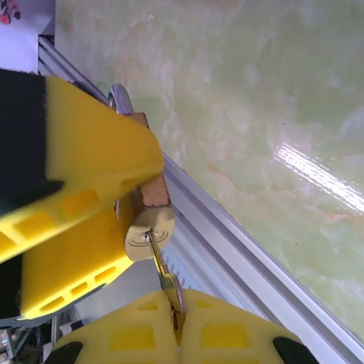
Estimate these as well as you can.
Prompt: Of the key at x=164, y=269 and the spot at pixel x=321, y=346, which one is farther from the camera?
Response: the spot at pixel x=321, y=346

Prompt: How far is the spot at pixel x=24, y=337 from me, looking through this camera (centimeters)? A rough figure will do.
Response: 211 cm

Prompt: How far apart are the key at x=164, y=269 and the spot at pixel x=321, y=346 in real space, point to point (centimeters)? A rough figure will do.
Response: 18 cm

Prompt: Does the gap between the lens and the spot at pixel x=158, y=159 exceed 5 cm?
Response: yes

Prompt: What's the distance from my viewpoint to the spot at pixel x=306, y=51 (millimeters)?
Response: 188 mm

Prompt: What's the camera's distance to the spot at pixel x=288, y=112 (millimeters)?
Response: 204 mm

